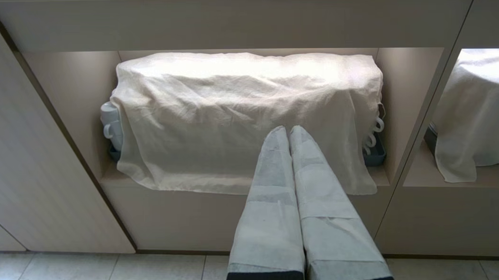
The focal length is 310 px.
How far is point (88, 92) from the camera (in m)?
0.81
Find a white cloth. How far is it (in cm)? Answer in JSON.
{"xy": [242, 117], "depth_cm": 81.8}
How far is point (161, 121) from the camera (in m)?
0.84
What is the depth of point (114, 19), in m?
0.54
